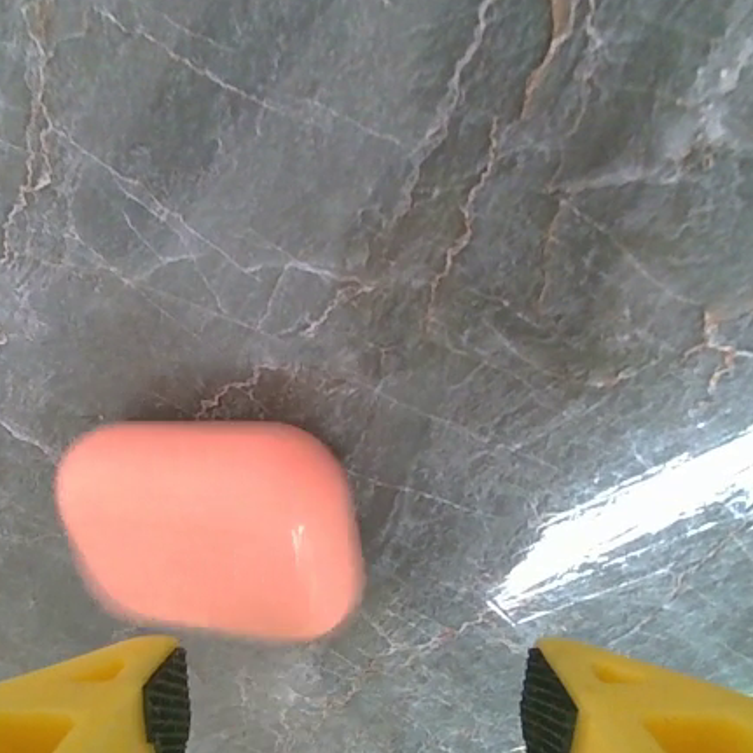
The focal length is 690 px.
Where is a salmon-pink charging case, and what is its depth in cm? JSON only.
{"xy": [217, 526], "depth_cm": 11.9}
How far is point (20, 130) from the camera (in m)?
0.116
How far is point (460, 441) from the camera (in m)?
0.122
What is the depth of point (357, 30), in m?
0.093
